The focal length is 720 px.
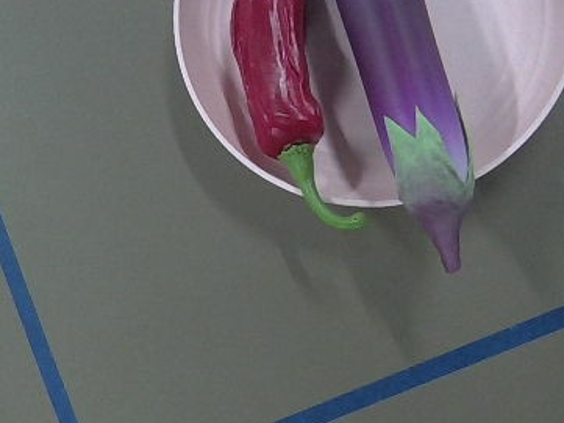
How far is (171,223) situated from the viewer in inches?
15.50

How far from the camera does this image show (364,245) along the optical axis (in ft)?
1.241

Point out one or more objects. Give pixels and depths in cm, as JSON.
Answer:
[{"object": "red pepper", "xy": [275, 35], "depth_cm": 35.1}, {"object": "eggplant", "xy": [372, 3], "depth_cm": 33.1}, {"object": "pink plate", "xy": [513, 3], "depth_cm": 37.0}]

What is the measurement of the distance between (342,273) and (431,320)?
0.051 meters

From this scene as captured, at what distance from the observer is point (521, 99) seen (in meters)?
0.360

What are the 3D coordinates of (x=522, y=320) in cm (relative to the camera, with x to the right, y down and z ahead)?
(12.0, 5.4, 36.4)

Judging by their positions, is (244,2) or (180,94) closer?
(244,2)

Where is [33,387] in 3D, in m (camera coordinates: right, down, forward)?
(-0.137, 0.098, 0.398)

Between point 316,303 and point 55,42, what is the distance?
210 millimetres

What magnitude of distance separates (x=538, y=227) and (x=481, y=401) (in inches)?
3.61

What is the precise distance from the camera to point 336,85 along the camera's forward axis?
1.248ft

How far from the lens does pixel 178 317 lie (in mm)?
389

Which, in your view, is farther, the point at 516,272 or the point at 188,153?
the point at 188,153

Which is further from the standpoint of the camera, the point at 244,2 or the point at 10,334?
the point at 10,334

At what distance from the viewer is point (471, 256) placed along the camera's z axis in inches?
14.58

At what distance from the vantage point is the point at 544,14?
14.25 inches

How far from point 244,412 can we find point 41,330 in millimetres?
122

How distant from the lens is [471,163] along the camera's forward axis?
1.062ft
